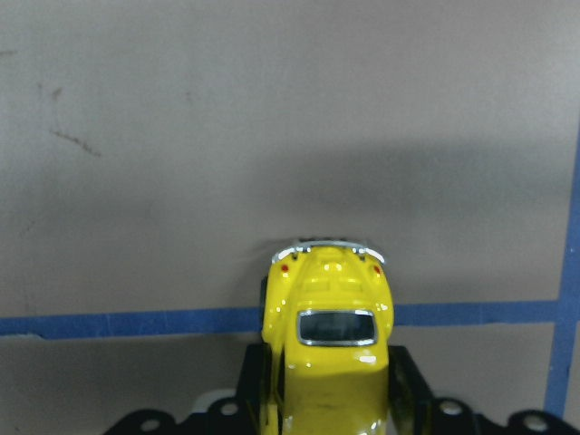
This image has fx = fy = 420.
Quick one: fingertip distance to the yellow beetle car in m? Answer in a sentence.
Right now, the yellow beetle car is 0.036 m from the gripper tips.
